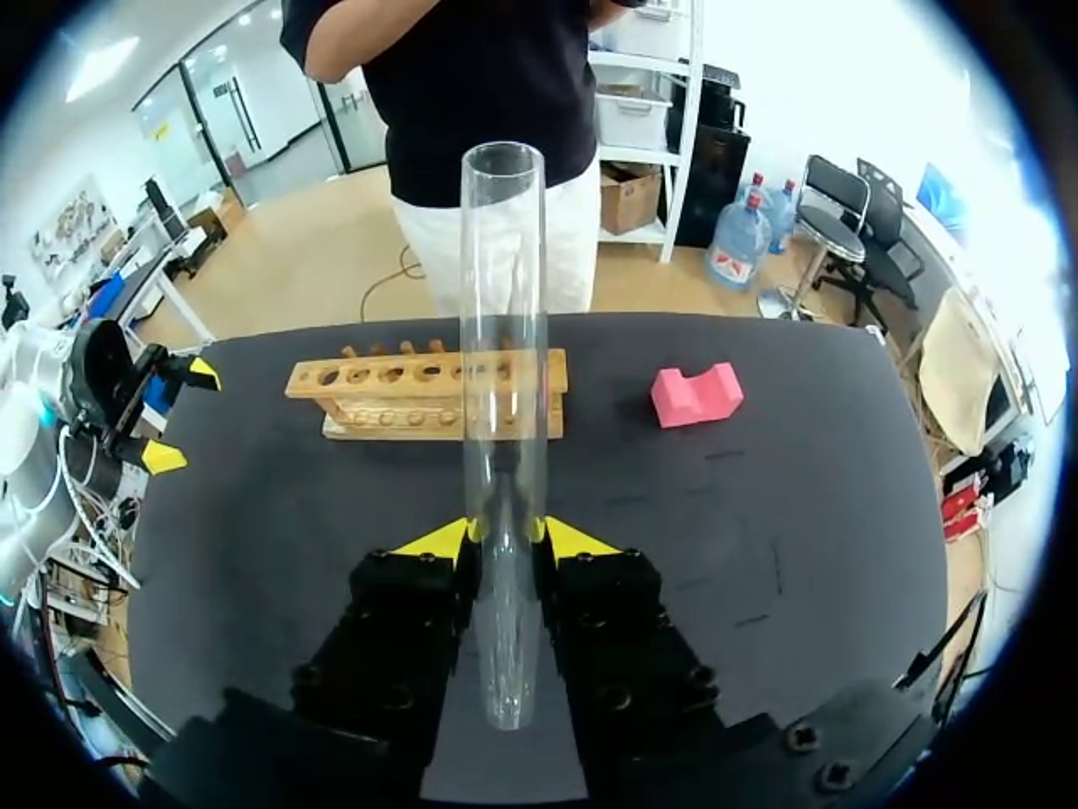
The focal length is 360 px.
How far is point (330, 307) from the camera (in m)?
1.630
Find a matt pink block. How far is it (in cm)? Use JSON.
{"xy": [709, 396], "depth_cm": 30.4}
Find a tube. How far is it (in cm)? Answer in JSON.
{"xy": [502, 177], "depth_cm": 9.2}
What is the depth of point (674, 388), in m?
0.295
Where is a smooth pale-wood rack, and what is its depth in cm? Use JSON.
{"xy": [406, 391], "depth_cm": 25.9}
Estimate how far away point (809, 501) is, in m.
0.257
